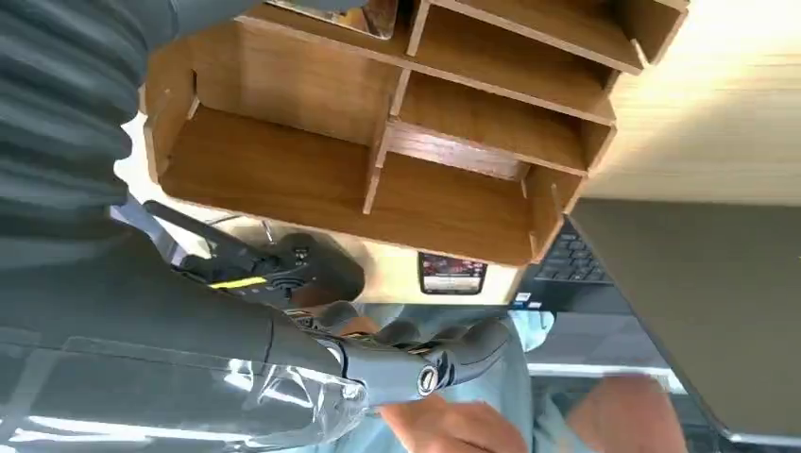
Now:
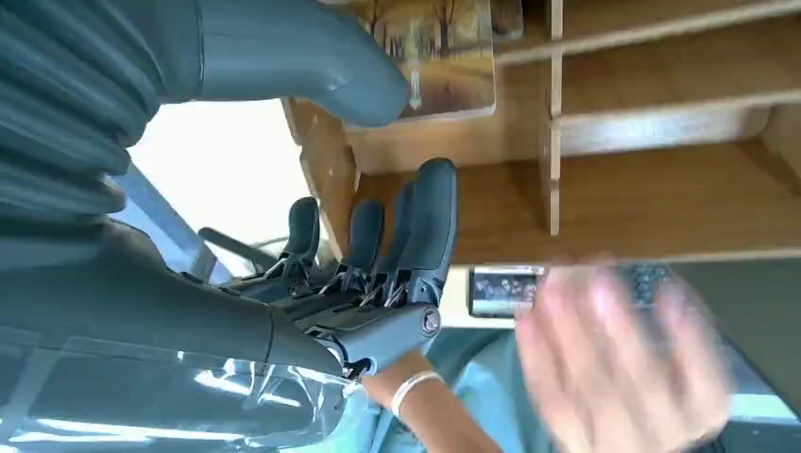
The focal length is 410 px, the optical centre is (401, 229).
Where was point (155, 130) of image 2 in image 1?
hidden
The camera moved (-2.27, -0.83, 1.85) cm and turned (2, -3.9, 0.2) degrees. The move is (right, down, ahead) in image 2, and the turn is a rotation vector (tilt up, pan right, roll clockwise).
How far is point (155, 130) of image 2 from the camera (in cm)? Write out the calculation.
In image 1: hidden, so can't triangulate
Estimated depth ≈ 32.2 cm
